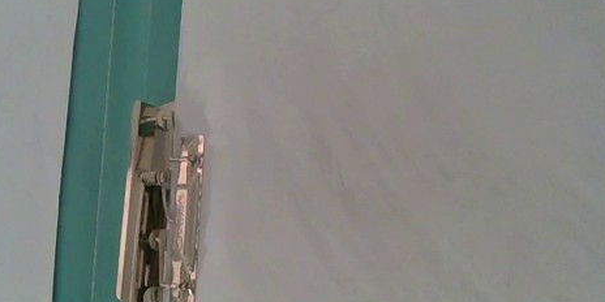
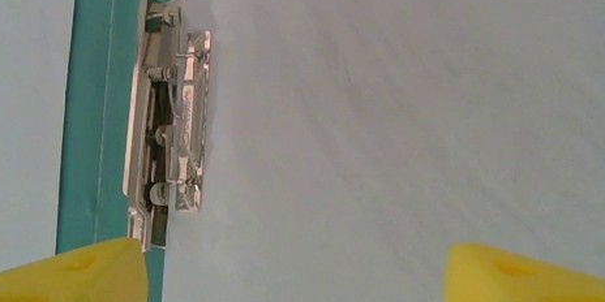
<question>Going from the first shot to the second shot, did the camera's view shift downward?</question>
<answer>yes</answer>
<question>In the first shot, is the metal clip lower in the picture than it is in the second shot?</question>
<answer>yes</answer>
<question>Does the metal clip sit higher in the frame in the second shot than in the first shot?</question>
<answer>yes</answer>
